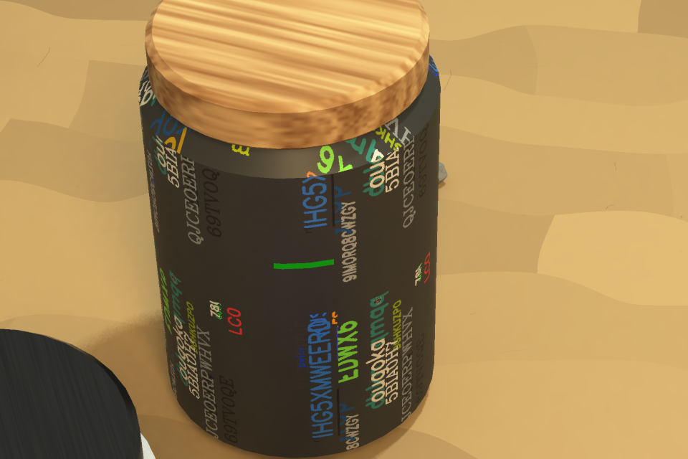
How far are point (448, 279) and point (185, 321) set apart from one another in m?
0.115

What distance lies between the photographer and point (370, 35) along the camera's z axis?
46.3cm

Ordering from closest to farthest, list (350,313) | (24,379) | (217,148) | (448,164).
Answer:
(24,379)
(217,148)
(350,313)
(448,164)

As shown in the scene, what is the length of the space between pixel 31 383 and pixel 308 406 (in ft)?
0.441

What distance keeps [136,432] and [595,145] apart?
30.5cm

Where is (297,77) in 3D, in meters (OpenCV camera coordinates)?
(-0.012, -0.038, 0.450)

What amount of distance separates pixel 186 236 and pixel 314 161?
4.7 centimetres

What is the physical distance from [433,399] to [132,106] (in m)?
0.186

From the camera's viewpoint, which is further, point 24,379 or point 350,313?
point 350,313

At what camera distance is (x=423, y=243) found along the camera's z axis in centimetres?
49.3

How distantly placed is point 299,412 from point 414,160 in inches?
3.33

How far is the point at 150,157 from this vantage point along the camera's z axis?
0.477 meters

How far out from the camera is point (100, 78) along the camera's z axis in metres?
0.674

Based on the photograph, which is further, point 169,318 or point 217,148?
point 169,318

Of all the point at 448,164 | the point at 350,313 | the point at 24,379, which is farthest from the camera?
the point at 448,164

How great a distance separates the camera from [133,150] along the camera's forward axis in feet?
2.100

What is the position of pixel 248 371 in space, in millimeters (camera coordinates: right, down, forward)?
(-27, 39, 497)

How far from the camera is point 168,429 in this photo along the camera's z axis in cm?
53.4

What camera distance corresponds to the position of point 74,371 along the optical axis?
0.385 metres

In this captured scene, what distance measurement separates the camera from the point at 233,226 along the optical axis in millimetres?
464

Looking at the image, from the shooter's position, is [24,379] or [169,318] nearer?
[24,379]

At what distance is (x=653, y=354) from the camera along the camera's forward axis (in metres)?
0.556

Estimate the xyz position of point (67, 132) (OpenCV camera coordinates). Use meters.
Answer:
(-0.100, -0.035, 0.649)
